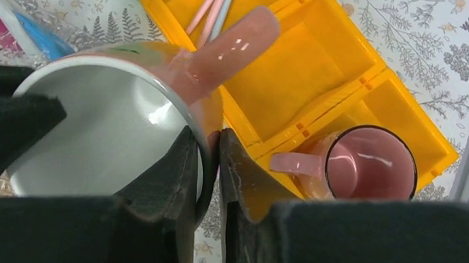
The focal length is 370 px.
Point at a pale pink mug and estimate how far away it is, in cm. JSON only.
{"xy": [356, 165], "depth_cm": 37.8}
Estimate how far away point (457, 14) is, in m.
0.509
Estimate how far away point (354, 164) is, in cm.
38.0
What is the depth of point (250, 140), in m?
0.415
